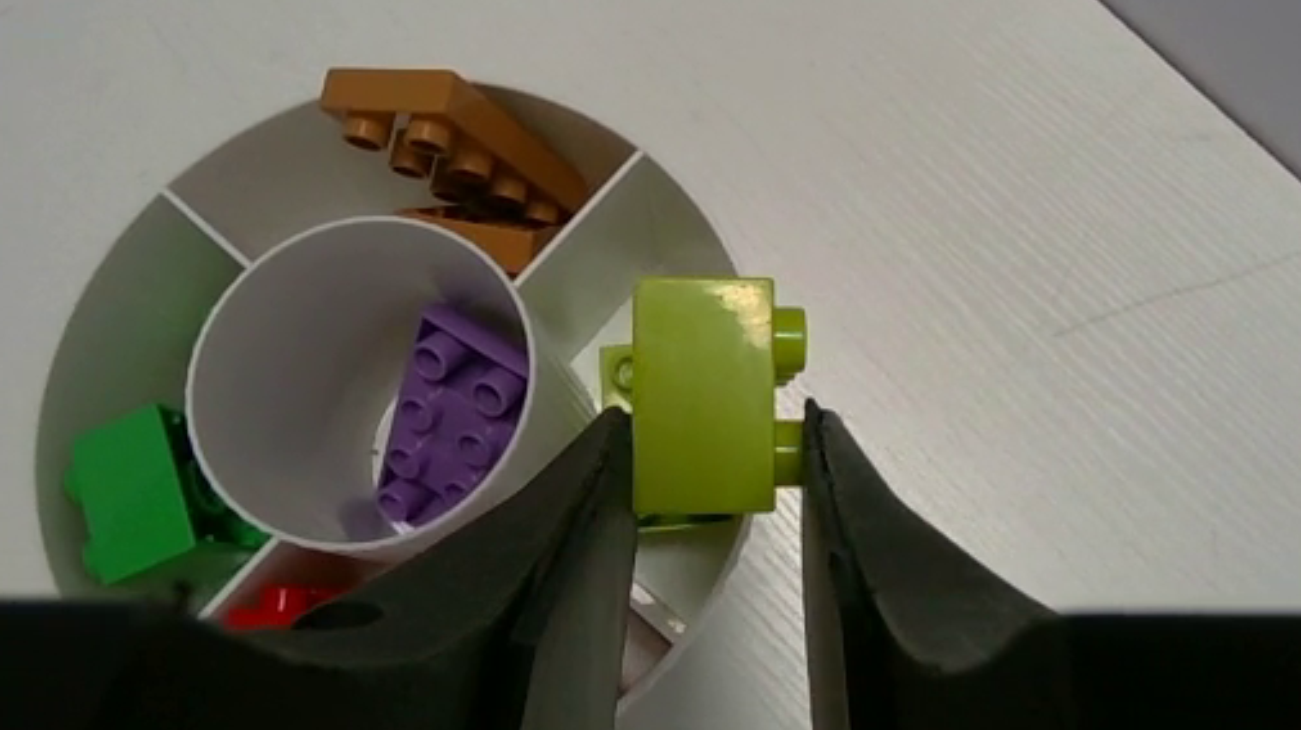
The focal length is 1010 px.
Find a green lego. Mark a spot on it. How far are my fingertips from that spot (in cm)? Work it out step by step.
Where the fingertips would meet: pixel (721, 433), depth ~ 14.9 cm
Green lego: pixel (160, 525), depth ~ 19.7 cm
Ahead = object depth - fingertip depth = 19.7 - 14.9 = 4.8 cm
Right of the fingertips ~ -11.3 cm
Down from the fingertips ~ 2.4 cm
Straight-line distance = sqrt(ahead**2 + right**2 + down**2) = sqrt(4.8**2 + (-11.3)**2 + 2.4**2) = 12.5 cm
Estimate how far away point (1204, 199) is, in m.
0.325
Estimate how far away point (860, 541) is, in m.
0.095
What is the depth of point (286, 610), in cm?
19.5
